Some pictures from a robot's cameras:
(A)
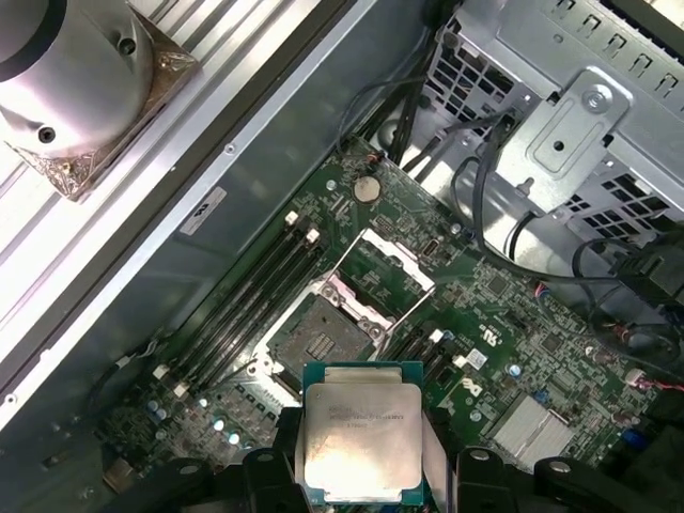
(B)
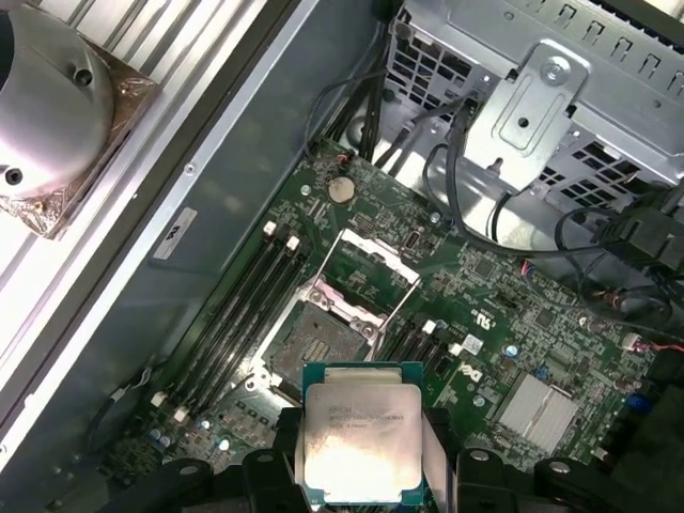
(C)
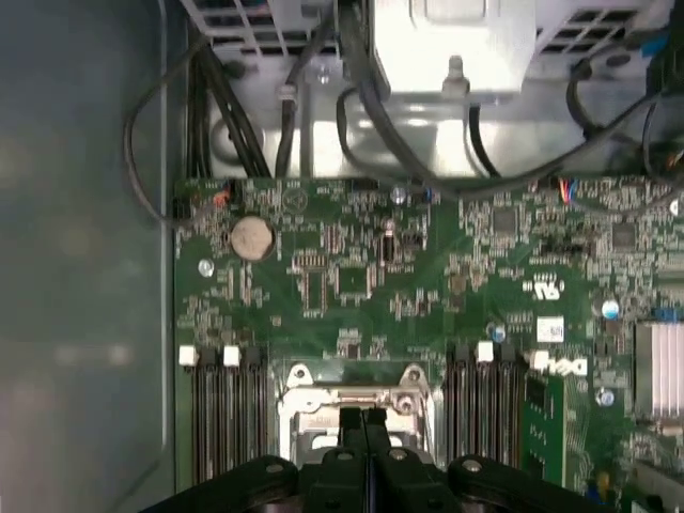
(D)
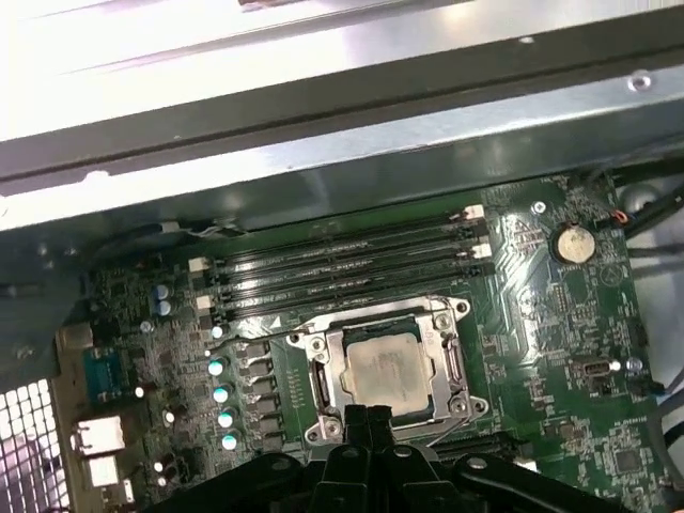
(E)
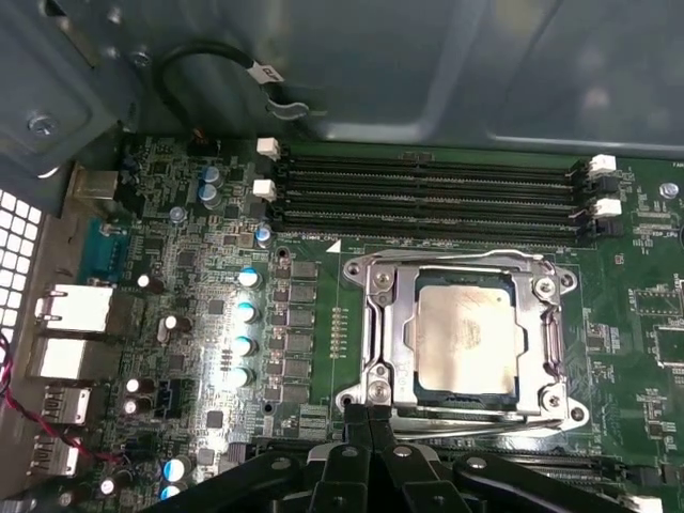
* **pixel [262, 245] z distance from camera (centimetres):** 19.0
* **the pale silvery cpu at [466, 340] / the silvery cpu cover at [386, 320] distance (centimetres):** 3.3
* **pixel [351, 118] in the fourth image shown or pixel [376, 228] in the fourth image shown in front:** pixel [351, 118] in the fourth image shown
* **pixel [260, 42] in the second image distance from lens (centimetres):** 18.0
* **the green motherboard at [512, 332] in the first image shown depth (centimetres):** 31.8
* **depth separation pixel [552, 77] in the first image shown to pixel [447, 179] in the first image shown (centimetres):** 9.2
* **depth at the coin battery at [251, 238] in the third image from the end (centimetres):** 20.3
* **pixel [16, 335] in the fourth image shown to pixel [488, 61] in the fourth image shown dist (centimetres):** 19.0
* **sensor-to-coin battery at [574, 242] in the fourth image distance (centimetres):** 22.7
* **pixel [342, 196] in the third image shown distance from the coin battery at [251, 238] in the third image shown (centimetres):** 4.9
